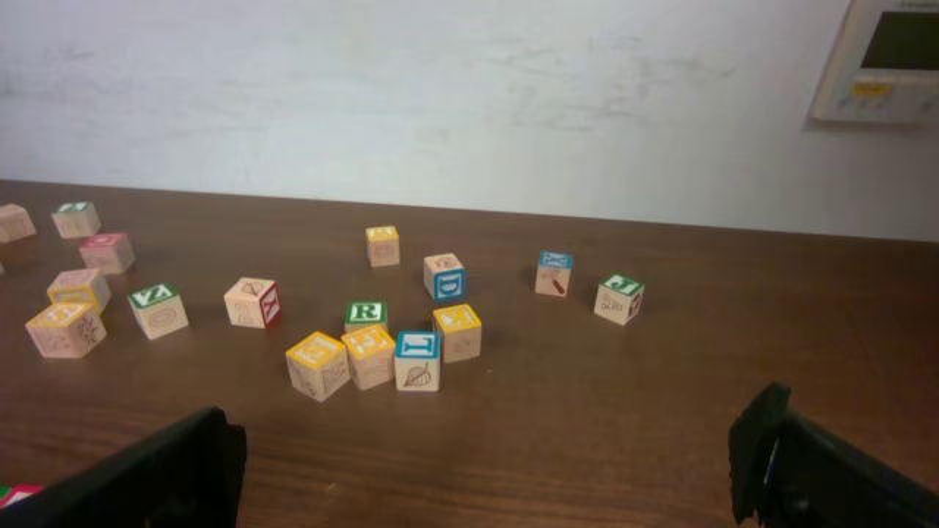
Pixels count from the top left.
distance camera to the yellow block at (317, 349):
330 millimetres.
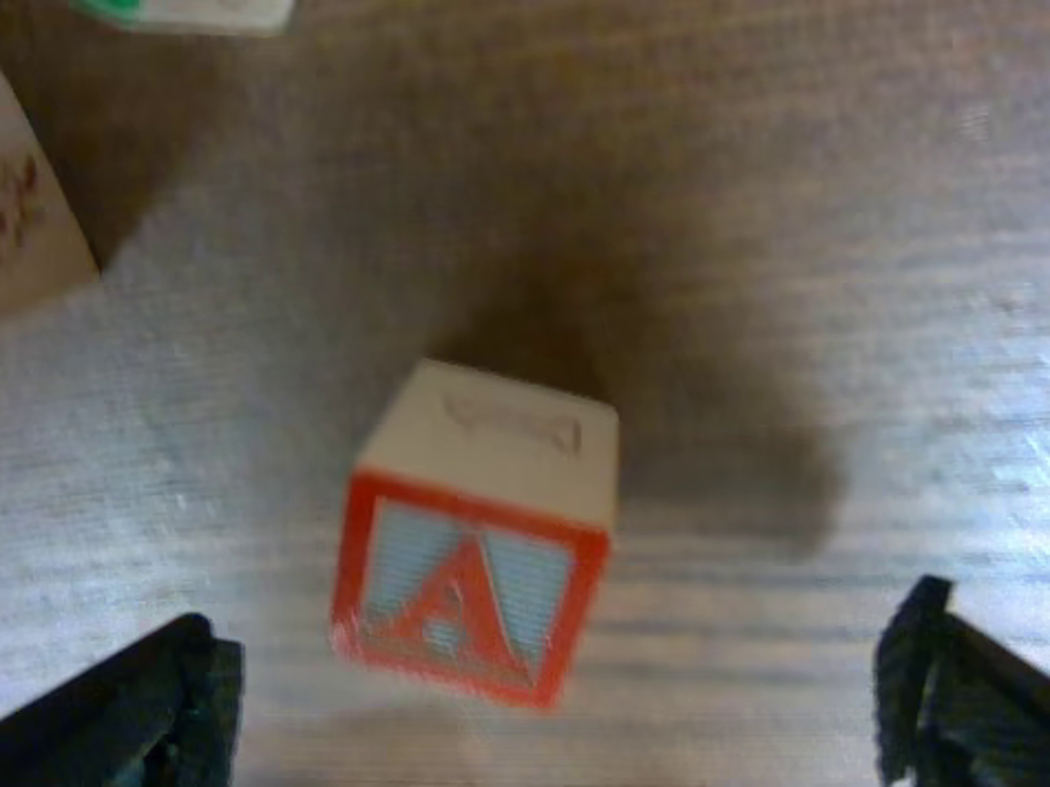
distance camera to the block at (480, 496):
78 millimetres.
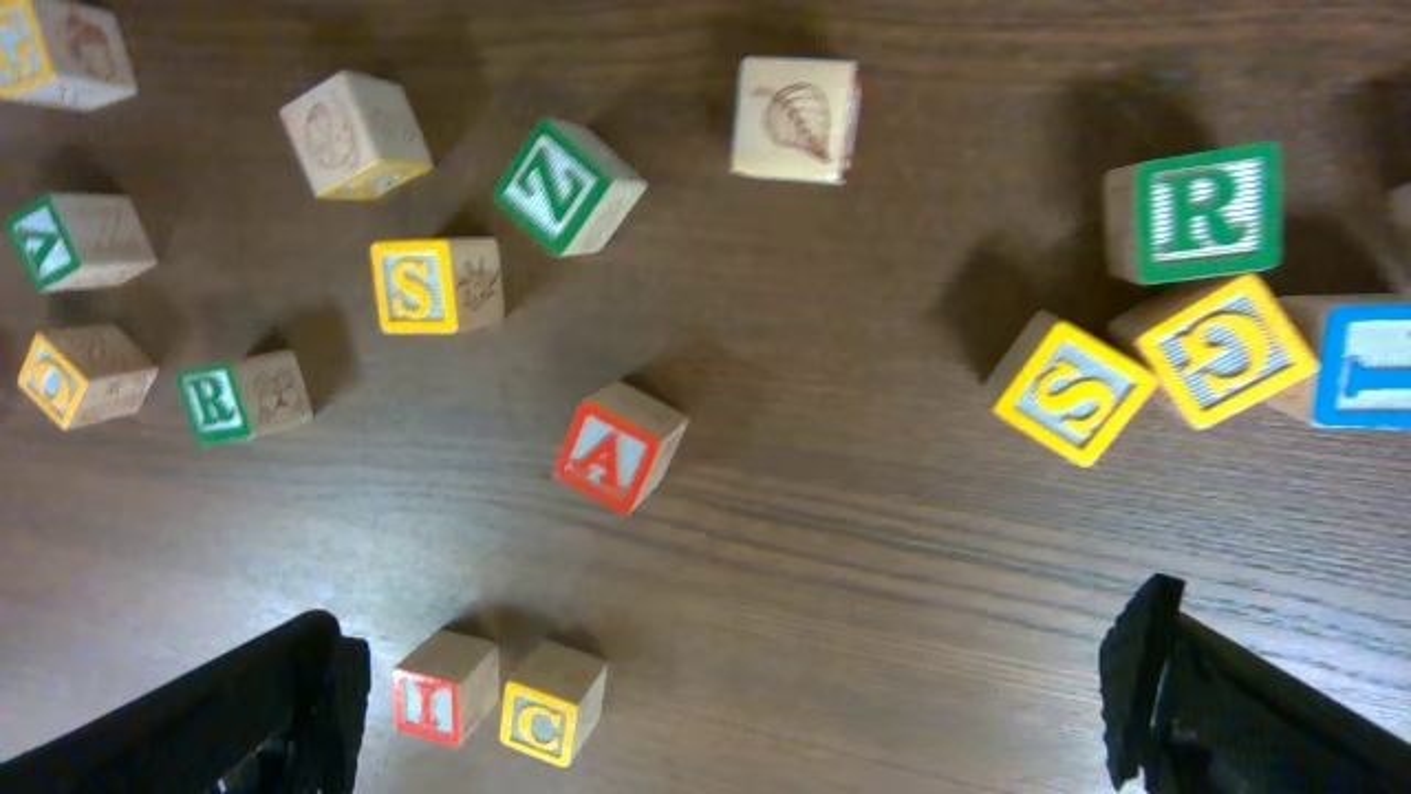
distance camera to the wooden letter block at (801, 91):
193 millimetres.
